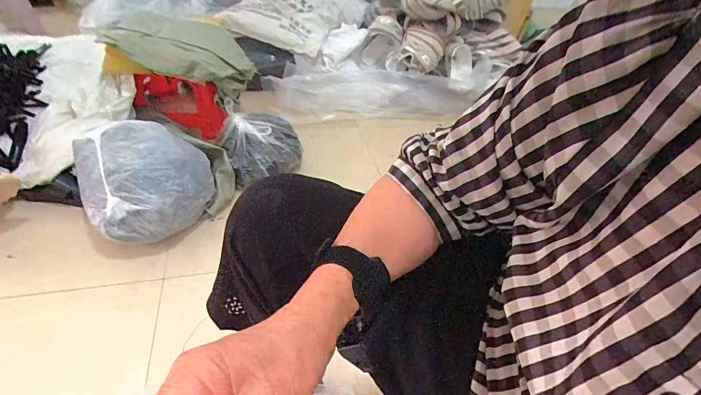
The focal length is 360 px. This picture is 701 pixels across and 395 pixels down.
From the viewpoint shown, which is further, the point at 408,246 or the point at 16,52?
the point at 16,52

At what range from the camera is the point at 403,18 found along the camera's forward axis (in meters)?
1.36

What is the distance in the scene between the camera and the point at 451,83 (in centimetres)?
130.0

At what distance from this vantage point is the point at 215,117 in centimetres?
117.5

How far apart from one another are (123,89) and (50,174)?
342 millimetres

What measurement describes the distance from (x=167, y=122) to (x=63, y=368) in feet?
2.55

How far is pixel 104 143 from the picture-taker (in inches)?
33.97

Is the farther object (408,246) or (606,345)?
(408,246)

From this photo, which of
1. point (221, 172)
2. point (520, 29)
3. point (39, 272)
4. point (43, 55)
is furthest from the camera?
point (520, 29)

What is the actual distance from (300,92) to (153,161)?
1.944ft

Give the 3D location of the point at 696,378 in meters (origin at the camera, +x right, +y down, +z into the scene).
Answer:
(0.153, 0.080, 0.161)

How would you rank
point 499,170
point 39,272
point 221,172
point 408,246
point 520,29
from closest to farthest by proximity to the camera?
point 499,170, point 408,246, point 39,272, point 221,172, point 520,29

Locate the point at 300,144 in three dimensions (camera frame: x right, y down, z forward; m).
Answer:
(-0.153, -0.162, 1.108)

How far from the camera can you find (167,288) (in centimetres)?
81.4

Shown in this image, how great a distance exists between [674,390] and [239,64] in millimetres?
1186

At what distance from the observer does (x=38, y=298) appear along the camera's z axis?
0.76m

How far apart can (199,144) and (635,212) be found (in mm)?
1010

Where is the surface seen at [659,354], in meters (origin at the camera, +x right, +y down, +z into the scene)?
(0.140, 0.071, 0.165)

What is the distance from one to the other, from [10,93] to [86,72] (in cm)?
20.0

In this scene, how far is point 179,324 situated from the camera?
759 millimetres

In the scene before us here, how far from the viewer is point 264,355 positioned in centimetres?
19.0

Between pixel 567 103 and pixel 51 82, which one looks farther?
pixel 51 82

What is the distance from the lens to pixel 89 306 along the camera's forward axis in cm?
75.8
